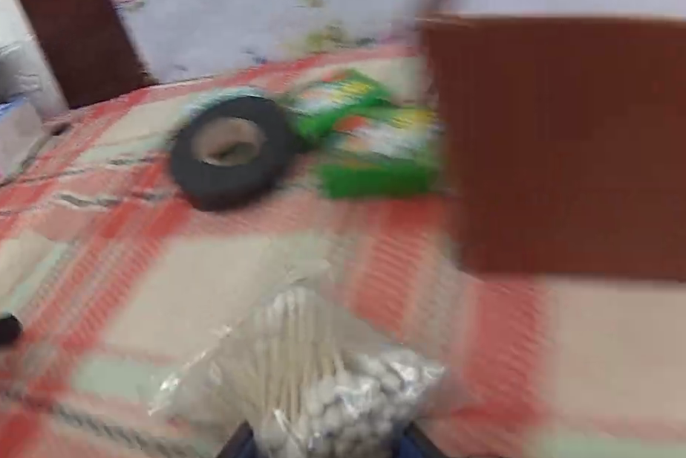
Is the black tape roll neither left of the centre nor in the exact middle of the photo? no
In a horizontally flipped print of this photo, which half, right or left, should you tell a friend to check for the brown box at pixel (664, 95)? left
